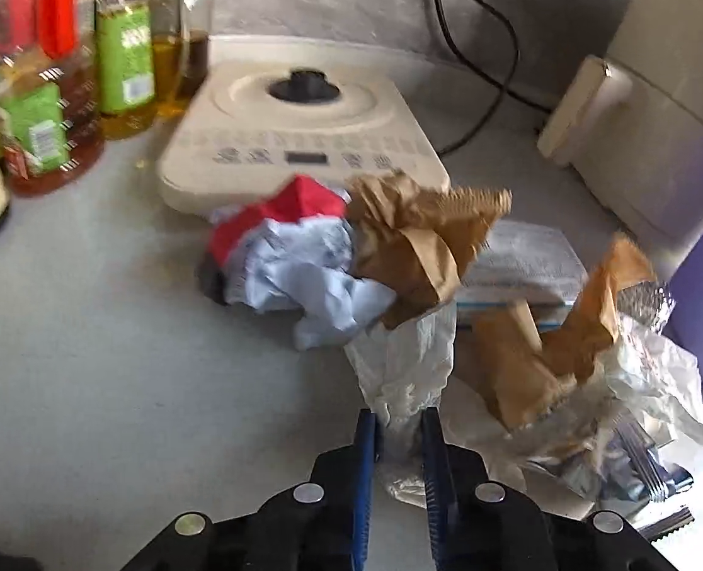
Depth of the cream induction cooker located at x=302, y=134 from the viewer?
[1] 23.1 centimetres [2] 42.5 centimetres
1
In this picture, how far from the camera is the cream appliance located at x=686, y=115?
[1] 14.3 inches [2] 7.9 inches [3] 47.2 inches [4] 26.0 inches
2
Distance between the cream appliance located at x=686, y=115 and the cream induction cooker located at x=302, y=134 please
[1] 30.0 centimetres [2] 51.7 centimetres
1
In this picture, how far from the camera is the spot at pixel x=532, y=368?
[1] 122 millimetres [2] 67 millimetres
1
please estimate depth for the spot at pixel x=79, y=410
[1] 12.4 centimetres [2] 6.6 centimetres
1
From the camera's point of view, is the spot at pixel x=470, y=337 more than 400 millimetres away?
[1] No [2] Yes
1
